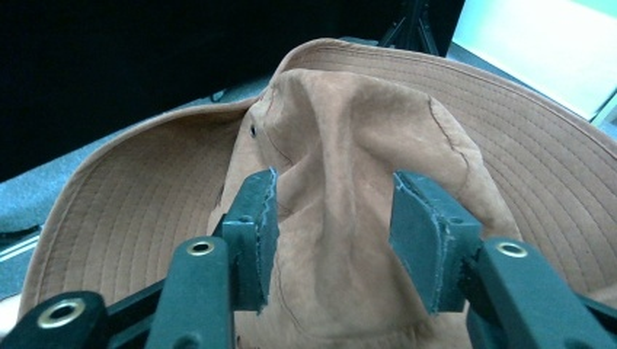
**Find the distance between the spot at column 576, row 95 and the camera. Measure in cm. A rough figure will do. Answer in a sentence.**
Relative to the camera, the spot at column 576, row 95 sits at a depth of 119 cm.

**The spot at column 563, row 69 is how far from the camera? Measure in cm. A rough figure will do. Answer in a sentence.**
Measured from the camera, the spot at column 563, row 69 is 116 cm away.

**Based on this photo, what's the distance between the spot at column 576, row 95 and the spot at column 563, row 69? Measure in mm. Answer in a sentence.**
The vector from the spot at column 576, row 95 to the spot at column 563, row 69 has a length of 120 mm.

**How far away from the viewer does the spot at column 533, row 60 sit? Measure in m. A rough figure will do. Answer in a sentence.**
The spot at column 533, row 60 sits 1.20 m from the camera.

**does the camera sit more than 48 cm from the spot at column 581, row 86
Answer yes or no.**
Yes

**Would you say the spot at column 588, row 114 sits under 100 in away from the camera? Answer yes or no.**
Yes

